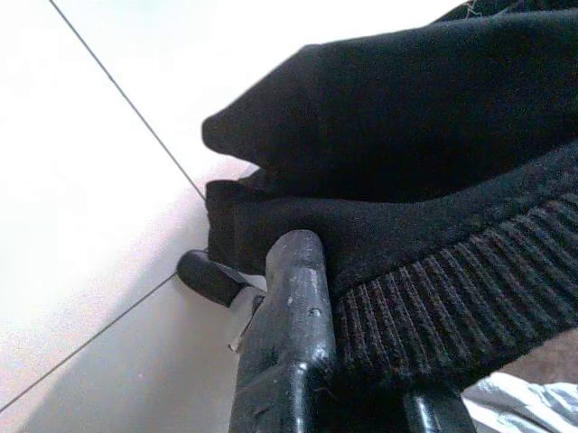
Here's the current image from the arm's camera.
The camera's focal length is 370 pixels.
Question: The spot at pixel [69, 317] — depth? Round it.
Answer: 57 cm

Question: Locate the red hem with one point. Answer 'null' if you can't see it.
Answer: null

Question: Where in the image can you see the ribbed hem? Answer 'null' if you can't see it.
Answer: [451, 307]

